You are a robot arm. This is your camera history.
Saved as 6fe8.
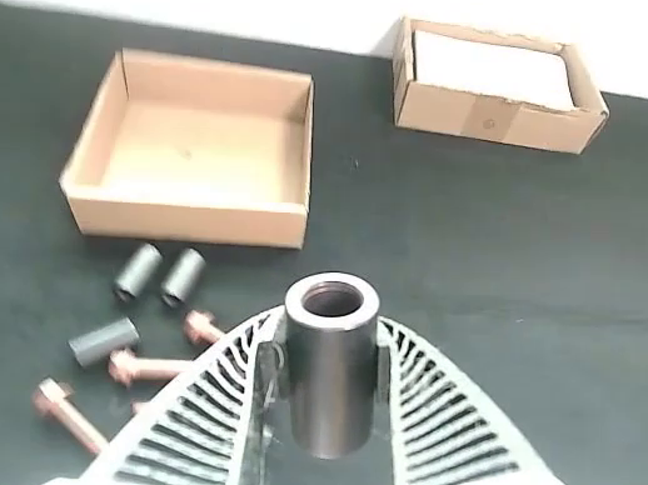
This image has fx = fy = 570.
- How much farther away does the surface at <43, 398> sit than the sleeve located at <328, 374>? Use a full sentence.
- The depth gap between the sleeve located at <328, 374> and the farther surface at <43, 398> is 8.0 inches.
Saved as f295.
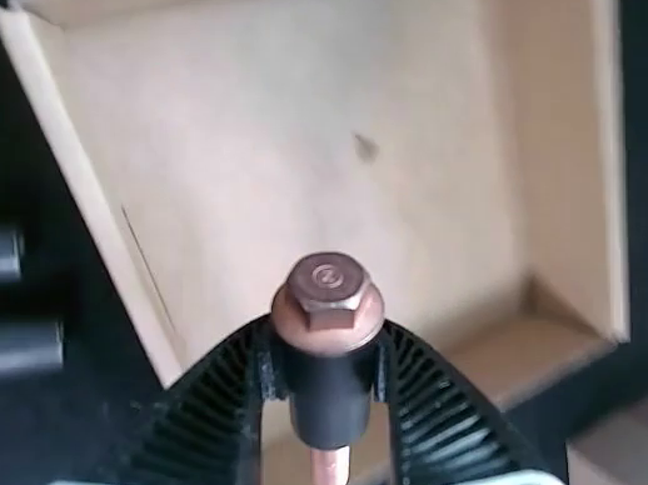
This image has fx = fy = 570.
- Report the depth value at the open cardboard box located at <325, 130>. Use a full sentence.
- The range from the camera to the open cardboard box located at <325, 130> is 8.1 inches.
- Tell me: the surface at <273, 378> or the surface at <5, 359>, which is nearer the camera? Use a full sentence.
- For the surface at <273, 378> versus the surface at <5, 359>, closer to the camera is the surface at <273, 378>.
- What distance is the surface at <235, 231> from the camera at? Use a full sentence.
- Seen from the camera, the surface at <235, 231> lies at a depth of 7.8 inches.
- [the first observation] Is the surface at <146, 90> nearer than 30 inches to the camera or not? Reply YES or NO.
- YES
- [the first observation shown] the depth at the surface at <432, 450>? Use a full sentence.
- Seen from the camera, the surface at <432, 450> lies at a depth of 3.6 inches.
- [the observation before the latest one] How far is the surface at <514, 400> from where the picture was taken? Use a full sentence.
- From the lens, the surface at <514, 400> is about 14.6 inches away.
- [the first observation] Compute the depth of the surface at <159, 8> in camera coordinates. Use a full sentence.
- The surface at <159, 8> has a depth from the camera of 22.0 inches.
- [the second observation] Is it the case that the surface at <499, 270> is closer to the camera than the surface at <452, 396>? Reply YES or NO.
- NO
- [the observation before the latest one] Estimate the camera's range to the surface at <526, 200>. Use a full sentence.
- The estimated depth of the surface at <526, 200> from the camera is 19.4 inches.
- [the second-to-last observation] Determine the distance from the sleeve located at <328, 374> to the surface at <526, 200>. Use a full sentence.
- The segment joining the sleeve located at <328, 374> and the surface at <526, 200> has a length of 16.5 inches.
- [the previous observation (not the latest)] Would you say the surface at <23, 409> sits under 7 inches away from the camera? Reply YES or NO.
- NO
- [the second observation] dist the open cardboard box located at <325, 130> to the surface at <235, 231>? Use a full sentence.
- The real-world distance between the open cardboard box located at <325, 130> and the surface at <235, 231> is approximately 1.9 inches.
